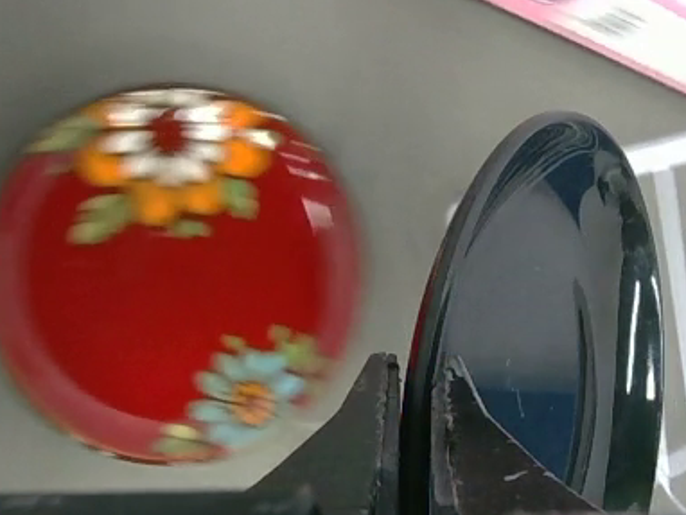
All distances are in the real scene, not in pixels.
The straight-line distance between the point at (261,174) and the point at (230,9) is 76 millimeters.
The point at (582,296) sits 194 millimeters from the camera.
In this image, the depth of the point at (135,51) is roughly 307 millimeters.
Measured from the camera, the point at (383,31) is 354 millimeters away.
